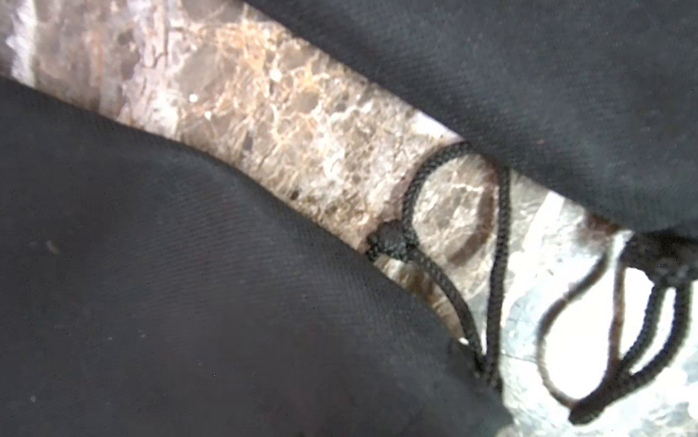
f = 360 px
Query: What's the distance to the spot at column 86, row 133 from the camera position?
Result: 9.5 cm.
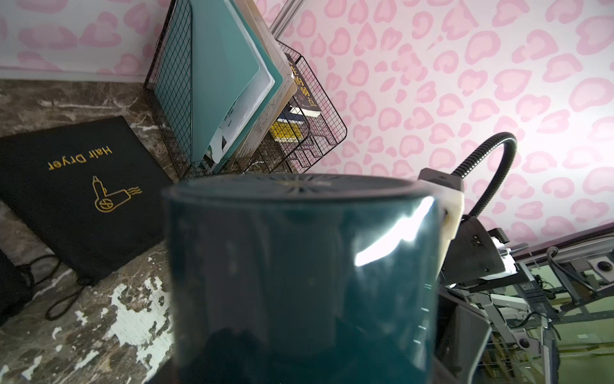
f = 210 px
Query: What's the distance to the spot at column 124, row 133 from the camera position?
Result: 43.9 cm.
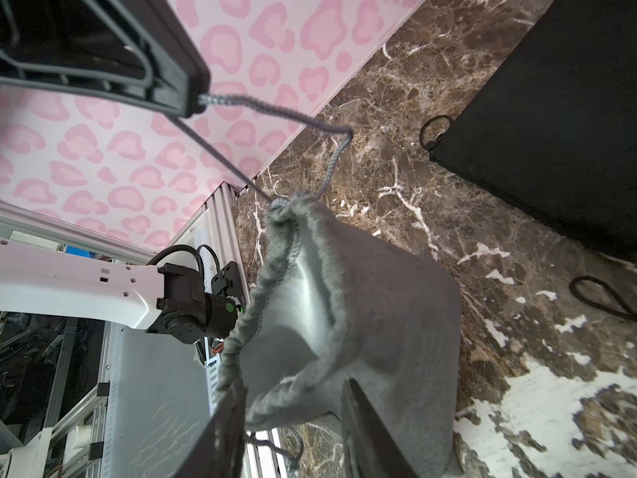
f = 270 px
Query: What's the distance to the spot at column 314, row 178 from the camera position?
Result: 45.6 cm.
